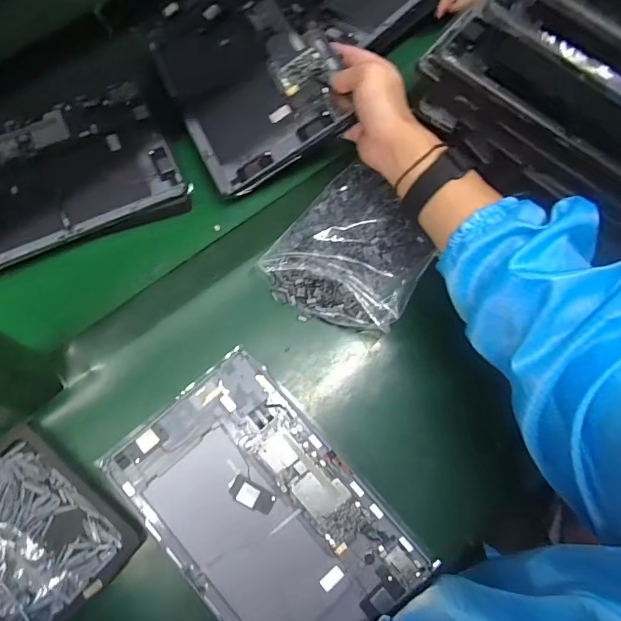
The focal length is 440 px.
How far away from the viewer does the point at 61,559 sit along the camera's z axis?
0.33m

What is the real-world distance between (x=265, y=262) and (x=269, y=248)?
0.02 metres

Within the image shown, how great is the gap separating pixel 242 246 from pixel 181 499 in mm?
261

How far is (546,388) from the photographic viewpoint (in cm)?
32.7

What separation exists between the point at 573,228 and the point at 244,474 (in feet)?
1.05

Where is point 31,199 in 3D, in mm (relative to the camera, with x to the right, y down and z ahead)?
(-292, -112, 431)

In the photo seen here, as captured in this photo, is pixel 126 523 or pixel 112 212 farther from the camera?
pixel 112 212

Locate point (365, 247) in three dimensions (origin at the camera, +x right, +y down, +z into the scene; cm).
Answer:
(5.0, -6.0, 47.4)

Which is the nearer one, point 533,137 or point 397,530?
point 397,530

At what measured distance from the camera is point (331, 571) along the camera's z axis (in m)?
0.36

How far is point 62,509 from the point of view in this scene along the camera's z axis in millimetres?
344

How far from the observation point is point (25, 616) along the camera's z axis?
11.76 inches

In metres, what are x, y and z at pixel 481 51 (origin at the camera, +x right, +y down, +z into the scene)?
(0.138, -0.215, 0.423)

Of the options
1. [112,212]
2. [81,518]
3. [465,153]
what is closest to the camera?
[81,518]

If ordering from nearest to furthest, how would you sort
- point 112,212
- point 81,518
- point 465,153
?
point 81,518 < point 465,153 < point 112,212

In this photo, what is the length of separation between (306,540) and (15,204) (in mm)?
436

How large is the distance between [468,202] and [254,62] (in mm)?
281

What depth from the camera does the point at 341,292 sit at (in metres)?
0.46

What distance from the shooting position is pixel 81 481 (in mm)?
349

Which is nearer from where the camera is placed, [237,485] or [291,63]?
[237,485]

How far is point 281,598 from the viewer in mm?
347

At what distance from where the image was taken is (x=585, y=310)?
1.094 feet

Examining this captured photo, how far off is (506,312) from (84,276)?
389mm
